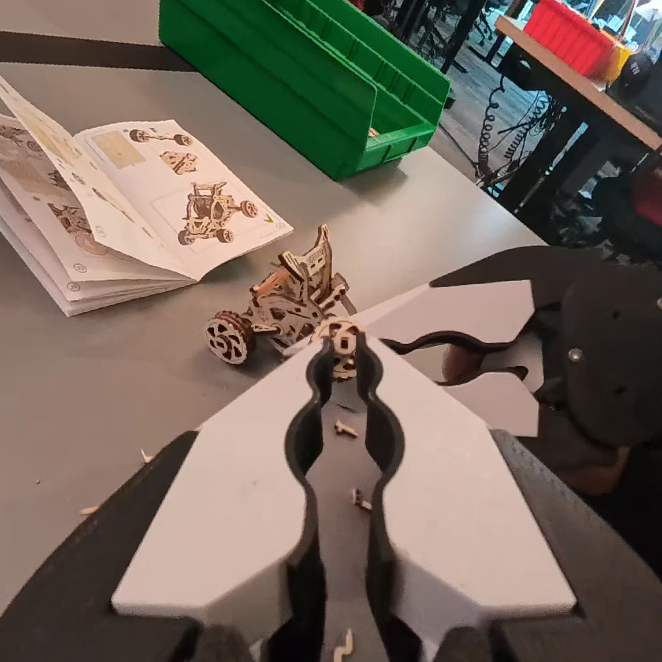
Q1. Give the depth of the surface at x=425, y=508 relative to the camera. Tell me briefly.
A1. About 7.4 centimeters.

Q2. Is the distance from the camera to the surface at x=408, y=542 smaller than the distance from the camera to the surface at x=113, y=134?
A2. Yep.

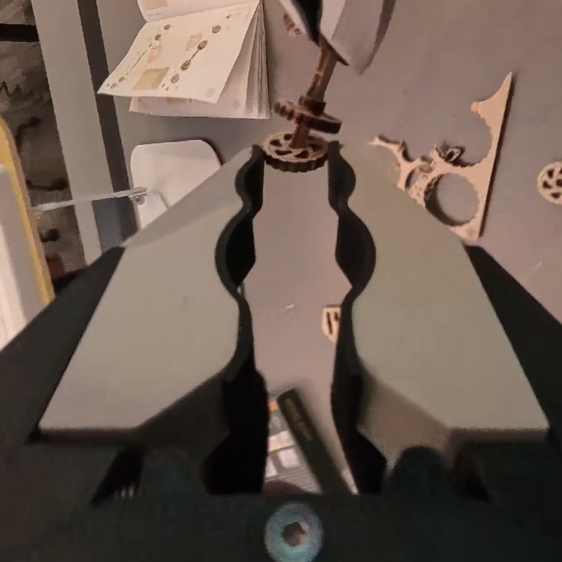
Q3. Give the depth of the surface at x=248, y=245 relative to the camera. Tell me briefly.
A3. About 10.7 centimeters.

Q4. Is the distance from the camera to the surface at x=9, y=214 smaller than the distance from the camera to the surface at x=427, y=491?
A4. Nope.

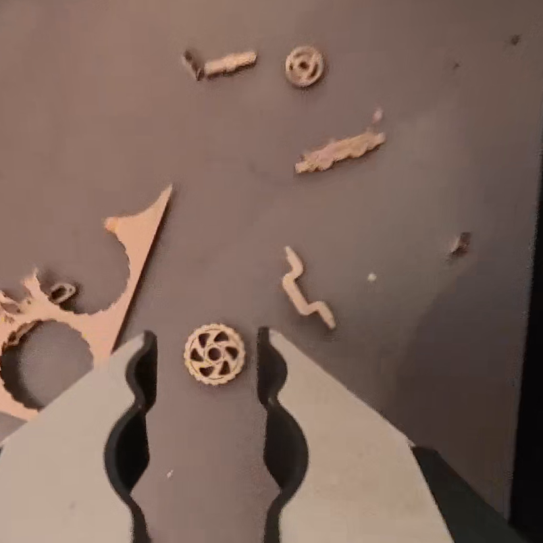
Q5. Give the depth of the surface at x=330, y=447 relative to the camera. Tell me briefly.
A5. About 9.1 centimeters.

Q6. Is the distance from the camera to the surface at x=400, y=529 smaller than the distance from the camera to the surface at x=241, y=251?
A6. Yep.

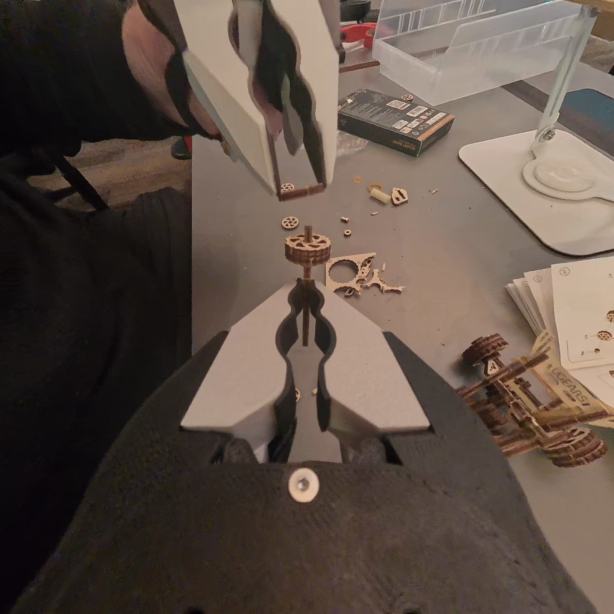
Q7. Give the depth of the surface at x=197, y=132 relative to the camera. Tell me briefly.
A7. About 15.0 centimeters.

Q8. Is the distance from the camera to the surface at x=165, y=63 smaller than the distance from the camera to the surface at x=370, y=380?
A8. Nope.

